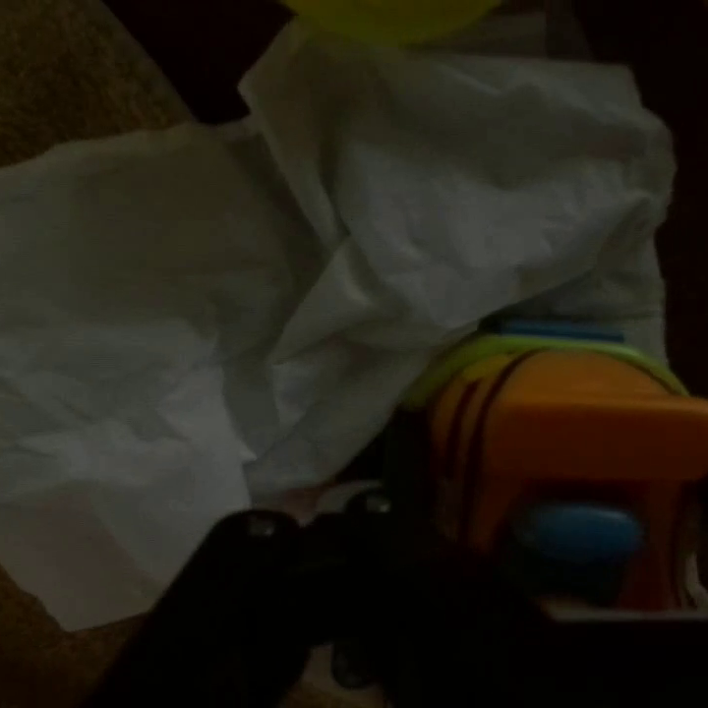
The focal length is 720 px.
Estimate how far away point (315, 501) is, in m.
0.16
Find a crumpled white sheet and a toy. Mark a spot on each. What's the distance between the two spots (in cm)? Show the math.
Crumpled white sheet: at (125, 324), depth ≈ 14.5 cm
Toy: at (597, 438), depth ≈ 13.3 cm
Gap in the image plane ≈ 9.5 cm
Depth gap = 14.5 - 13.3 = 1.2 cm
Straight-line distance = √(gap in the image plane² + depth gap²) = √(9.5² + 1.2²) = 9.6 cm
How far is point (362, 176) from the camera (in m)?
0.14
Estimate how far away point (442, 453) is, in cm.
14.4
